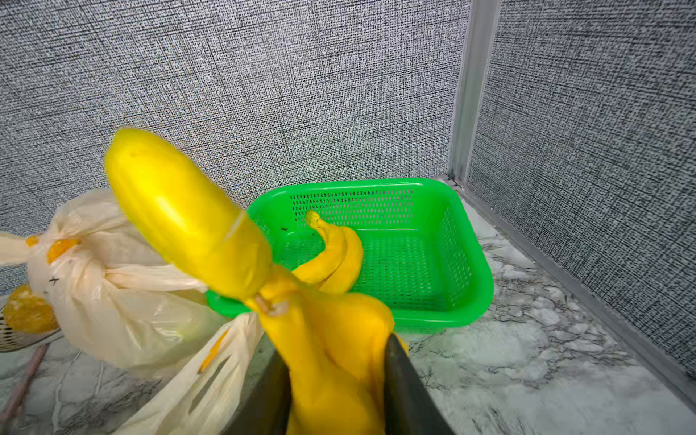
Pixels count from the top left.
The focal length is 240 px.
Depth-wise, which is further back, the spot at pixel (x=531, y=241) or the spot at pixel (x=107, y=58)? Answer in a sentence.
As for the spot at pixel (x=531, y=241) and the spot at pixel (x=107, y=58), the farther away is the spot at pixel (x=531, y=241).
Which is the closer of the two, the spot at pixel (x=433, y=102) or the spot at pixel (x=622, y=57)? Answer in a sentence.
Measured from the camera, the closer of the spot at pixel (x=433, y=102) and the spot at pixel (x=622, y=57) is the spot at pixel (x=622, y=57).
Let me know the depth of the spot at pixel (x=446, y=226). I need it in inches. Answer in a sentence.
From the lens, the spot at pixel (x=446, y=226) is about 15.9 in away.
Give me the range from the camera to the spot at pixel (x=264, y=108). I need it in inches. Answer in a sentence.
The spot at pixel (x=264, y=108) sits 19.1 in from the camera.
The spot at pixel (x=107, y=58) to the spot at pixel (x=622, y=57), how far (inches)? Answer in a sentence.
Measured in 3D, the distance from the spot at pixel (x=107, y=58) to the spot at pixel (x=622, y=57) is 29.1 in.
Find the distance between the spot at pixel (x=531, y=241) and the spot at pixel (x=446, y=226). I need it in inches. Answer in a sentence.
distance from the spot at pixel (x=531, y=241) to the spot at pixel (x=446, y=226) is roughly 9.2 in
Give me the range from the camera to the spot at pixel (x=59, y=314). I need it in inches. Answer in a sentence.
The depth of the spot at pixel (x=59, y=314) is 9.7 in.
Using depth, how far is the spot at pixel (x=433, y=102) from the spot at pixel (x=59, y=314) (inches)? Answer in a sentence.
Measured in 3D, the distance from the spot at pixel (x=433, y=102) to the spot at pixel (x=59, y=314) is 26.2 in.
